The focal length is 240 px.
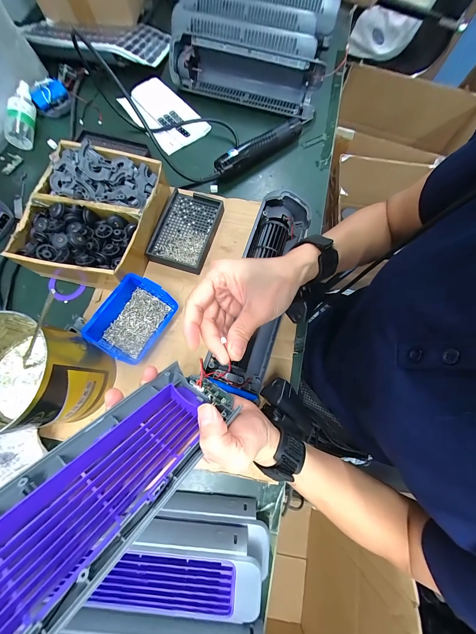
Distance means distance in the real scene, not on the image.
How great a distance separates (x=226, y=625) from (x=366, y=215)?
1.590ft

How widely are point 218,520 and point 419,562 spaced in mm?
198

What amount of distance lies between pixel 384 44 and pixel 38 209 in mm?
1744

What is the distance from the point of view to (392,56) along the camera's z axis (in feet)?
3.994

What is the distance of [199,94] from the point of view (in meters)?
0.524

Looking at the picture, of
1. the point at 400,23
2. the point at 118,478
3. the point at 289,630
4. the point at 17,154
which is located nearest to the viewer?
the point at 118,478

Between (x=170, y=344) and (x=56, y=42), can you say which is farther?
(x=56, y=42)

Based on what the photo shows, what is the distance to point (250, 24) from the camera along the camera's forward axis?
21.14 inches

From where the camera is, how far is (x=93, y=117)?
19.63 inches

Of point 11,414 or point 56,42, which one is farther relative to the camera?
point 56,42

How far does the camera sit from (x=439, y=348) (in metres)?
0.182

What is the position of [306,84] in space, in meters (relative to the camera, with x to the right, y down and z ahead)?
(0.152, -0.515, 0.527)

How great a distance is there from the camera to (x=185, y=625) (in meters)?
0.240

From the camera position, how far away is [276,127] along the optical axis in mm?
472

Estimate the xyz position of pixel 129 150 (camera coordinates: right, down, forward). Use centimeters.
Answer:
(-21.4, -33.0, 47.0)

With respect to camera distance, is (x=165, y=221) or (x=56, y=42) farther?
(x=56, y=42)

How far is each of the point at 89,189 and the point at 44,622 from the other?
43.5cm

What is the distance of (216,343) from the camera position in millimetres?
217

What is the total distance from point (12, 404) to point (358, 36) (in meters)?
2.027

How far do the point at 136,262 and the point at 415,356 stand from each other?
39.5 centimetres

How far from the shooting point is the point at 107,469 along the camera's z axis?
0.180 meters

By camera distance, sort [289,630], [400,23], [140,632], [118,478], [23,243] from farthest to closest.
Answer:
[400,23], [289,630], [23,243], [140,632], [118,478]

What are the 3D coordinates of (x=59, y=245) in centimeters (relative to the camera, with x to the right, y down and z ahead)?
(-24.0, -9.7, 32.0)
